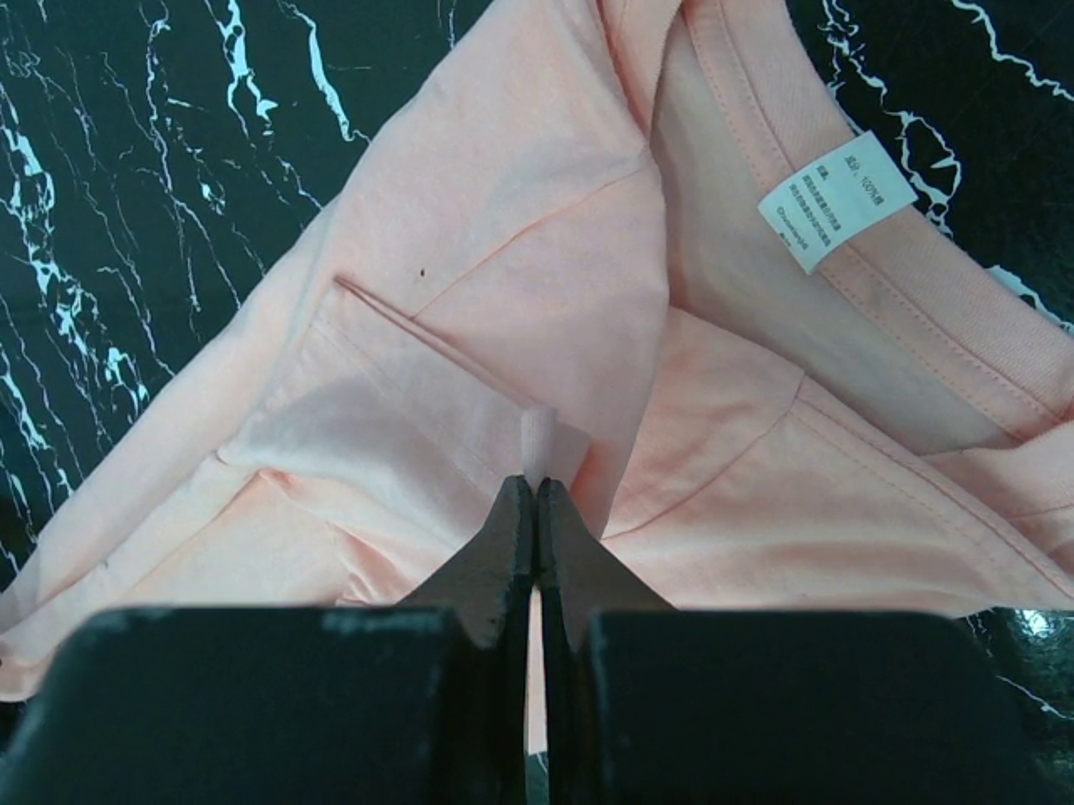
Is the breadth of the white label at (848,188) smaller than 2 inches? Return JSON.
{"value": true}
Could you estimate how far the salmon-pink t-shirt at (841,436) is from the camera? Report lengths in inches. Round it. Return JSON.
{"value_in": 8}
How much distance separates the camera from the white label at (848,188)? Report lengths in inches. Round it. Return JSON.
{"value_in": 7}
